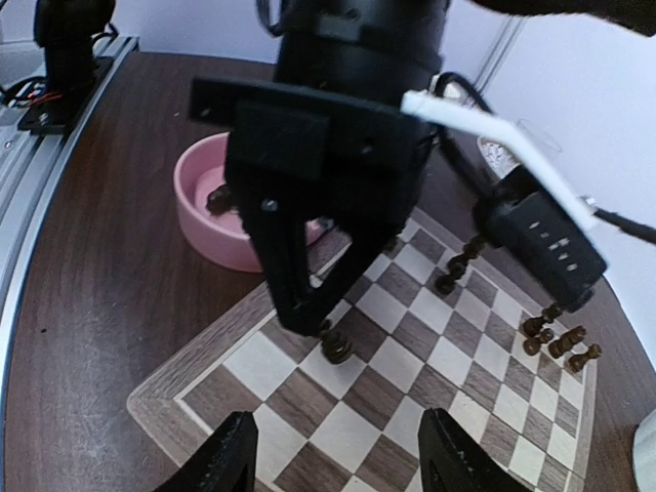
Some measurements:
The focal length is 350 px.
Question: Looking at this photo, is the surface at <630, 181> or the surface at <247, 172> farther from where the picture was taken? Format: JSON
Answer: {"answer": "surface at <630, 181>"}

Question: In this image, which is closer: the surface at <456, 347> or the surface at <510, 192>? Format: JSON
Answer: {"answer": "surface at <510, 192>"}

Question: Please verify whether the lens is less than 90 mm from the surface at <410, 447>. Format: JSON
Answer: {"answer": false}

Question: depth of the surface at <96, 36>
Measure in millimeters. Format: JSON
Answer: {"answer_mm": 420}

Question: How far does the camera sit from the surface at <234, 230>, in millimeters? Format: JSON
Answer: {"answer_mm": 255}

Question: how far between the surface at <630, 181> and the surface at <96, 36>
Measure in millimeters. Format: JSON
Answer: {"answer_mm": 917}

